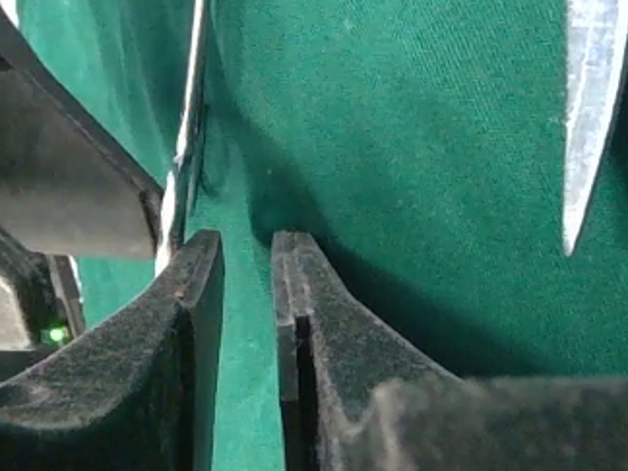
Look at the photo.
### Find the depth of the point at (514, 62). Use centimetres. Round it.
8

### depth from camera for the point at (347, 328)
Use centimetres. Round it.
10

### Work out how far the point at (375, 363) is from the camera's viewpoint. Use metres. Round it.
0.08

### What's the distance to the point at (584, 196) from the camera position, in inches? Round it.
3

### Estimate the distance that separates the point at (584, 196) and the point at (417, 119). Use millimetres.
31

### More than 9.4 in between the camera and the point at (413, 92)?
nope

